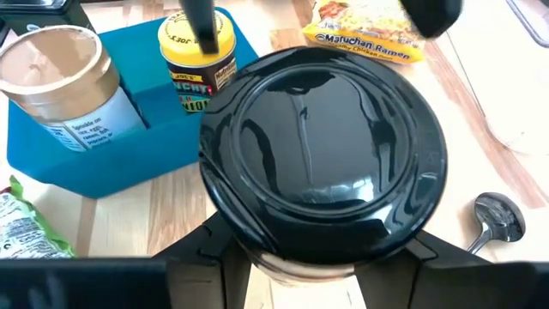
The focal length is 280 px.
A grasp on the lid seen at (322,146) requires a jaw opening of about 41 mm.
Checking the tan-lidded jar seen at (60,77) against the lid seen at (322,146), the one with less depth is the lid.
